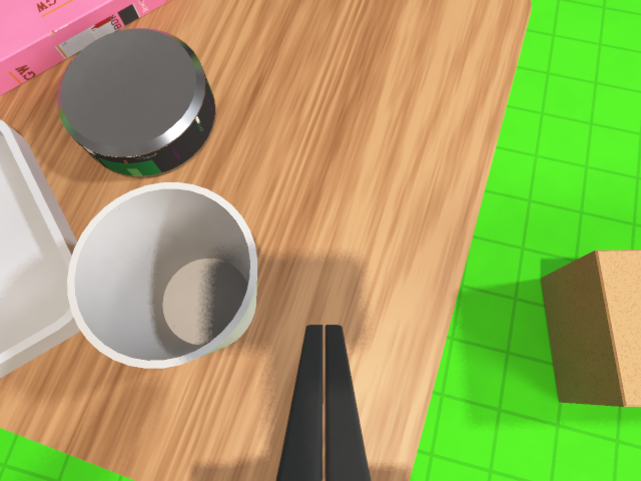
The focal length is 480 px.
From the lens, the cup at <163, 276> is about 10.4 in away.
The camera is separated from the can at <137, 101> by 10.6 in.
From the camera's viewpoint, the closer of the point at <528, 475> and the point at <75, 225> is the point at <528, 475>.
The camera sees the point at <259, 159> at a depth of 11.7 in.
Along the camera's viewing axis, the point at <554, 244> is 11.0 in out.
